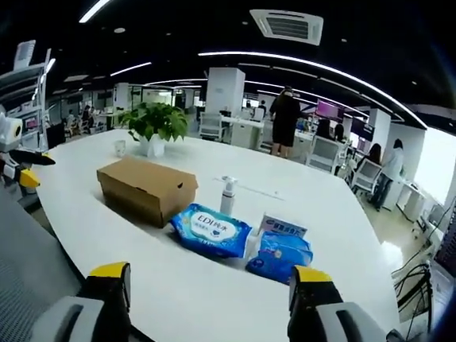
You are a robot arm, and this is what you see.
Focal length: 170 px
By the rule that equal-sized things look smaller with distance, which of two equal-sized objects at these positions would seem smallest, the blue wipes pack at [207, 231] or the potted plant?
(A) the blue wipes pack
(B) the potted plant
B

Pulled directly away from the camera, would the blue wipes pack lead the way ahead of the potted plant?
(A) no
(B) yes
A

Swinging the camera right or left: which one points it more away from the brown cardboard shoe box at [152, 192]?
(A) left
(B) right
B

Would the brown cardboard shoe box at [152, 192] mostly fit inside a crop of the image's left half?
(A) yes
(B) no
A

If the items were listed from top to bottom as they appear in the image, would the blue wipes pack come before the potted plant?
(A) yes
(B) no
B

